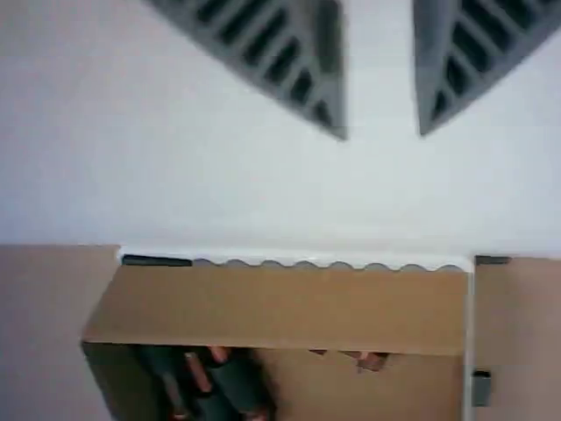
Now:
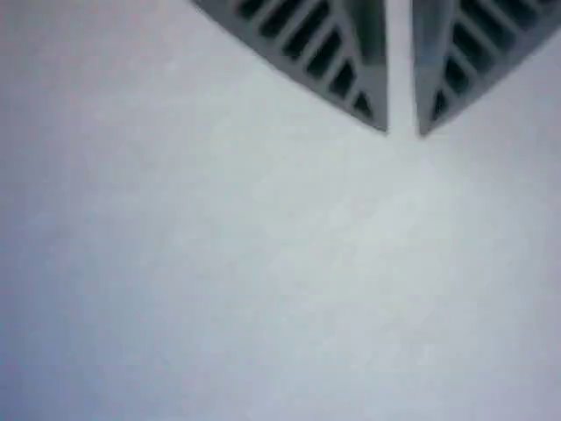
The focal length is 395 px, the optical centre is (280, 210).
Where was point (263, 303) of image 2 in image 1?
out of view
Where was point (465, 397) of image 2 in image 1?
out of view
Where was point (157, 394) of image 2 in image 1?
out of view
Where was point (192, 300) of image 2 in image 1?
out of view
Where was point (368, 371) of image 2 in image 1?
out of view
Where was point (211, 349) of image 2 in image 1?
out of view
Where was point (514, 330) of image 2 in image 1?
out of view
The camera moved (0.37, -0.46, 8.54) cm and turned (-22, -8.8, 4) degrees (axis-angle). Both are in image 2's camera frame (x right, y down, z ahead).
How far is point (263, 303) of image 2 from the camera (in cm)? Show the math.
In image 1: out of view, so can't triangulate
Estimated depth ≈ 17.5 cm
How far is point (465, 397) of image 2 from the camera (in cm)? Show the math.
In image 1: out of view, so can't triangulate
Estimated depth ≈ 15.6 cm
